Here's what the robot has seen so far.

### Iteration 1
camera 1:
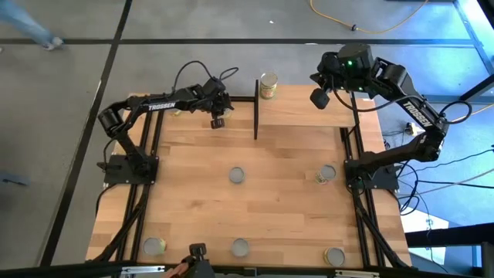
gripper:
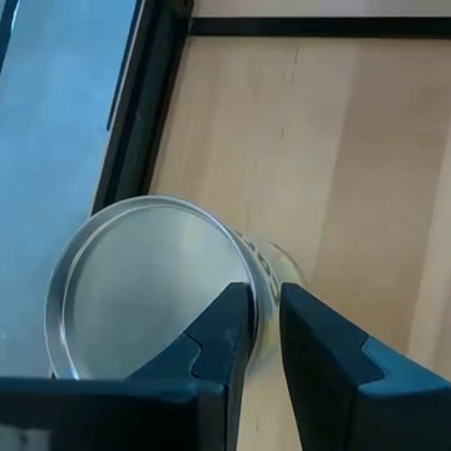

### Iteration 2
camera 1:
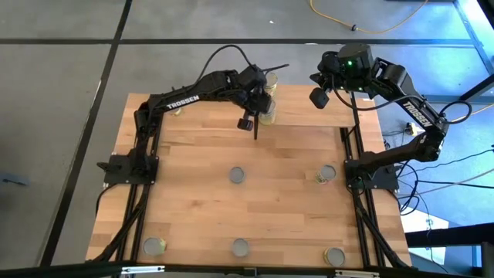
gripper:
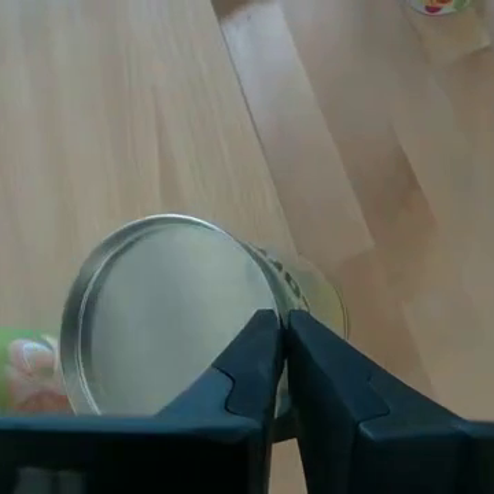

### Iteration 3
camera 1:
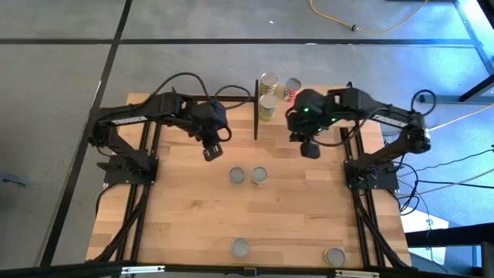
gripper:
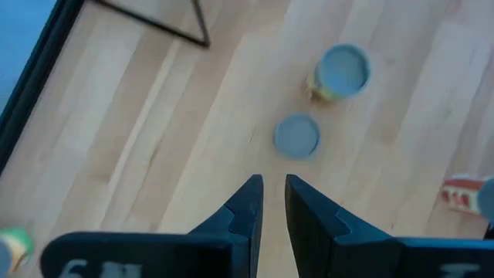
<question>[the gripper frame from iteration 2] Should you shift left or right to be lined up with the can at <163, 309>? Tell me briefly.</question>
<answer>Left, no doubt.</answer>
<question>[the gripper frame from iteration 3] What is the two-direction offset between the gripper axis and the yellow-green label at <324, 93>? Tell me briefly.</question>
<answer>Correction is 8.9cm right and 0.2cm up.</answer>
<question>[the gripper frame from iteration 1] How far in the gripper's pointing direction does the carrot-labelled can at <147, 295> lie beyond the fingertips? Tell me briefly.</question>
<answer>Around 1.0cm forward.</answer>
